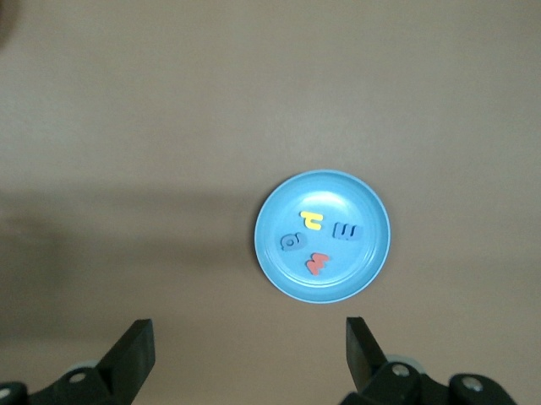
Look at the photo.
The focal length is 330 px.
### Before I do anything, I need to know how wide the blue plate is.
approx. 19.6 centimeters

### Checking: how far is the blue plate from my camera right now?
approx. 48.9 centimeters

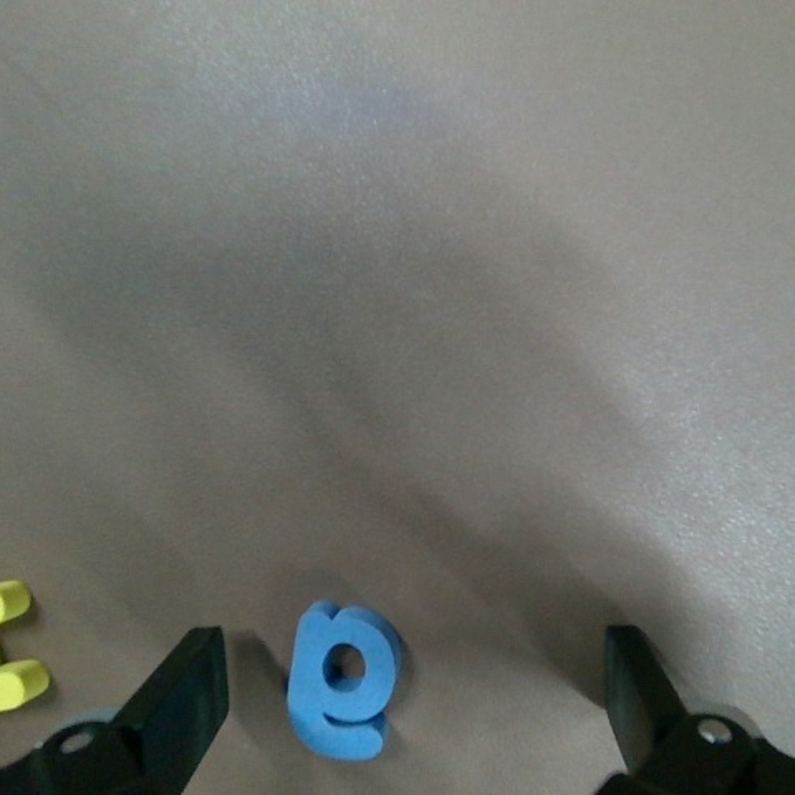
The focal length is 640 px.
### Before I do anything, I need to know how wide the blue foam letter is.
approx. 2.4 centimeters

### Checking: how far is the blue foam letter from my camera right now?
approx. 14.3 centimeters

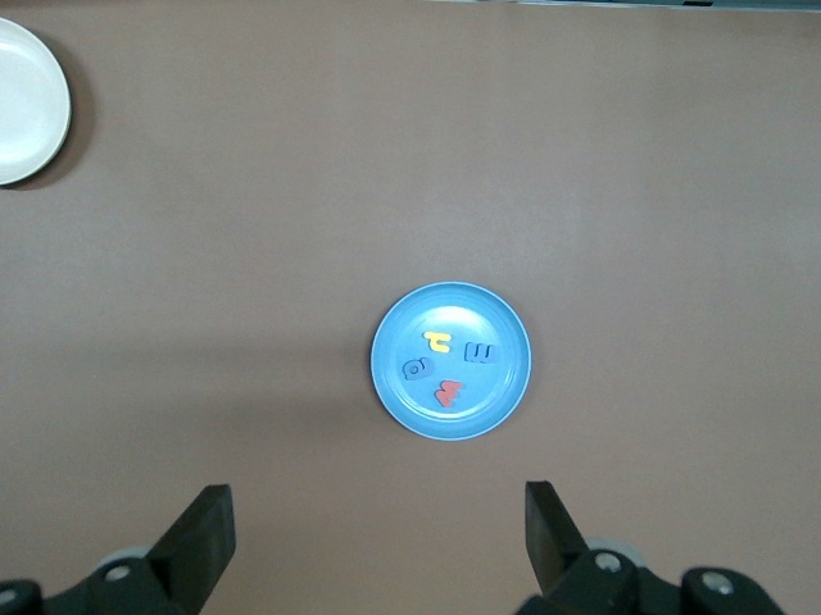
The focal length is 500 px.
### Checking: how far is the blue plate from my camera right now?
approx. 62.6 centimeters

